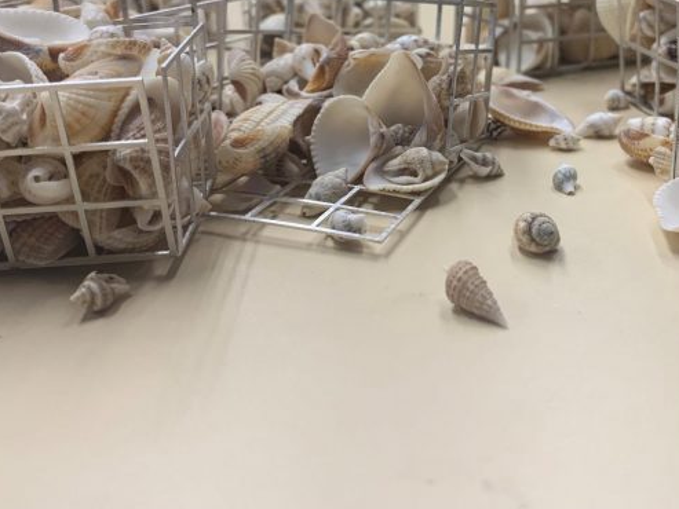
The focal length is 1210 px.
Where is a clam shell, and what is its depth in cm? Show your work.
Location: (84, 103)
Edge pixels: (30, 143), (139, 59)
Span in pixels = √((139 - 30)² + (143 - 59)²) = 138 px
True span ≈ 4.6 cm
Depth = focal length · true span / span in pixels = 1210 · 4.6 / 138 = 40.3 cm
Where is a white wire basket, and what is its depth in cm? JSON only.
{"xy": [427, 43], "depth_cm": 51.4}
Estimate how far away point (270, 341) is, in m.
0.38
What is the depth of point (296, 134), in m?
0.48
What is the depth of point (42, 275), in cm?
41.2
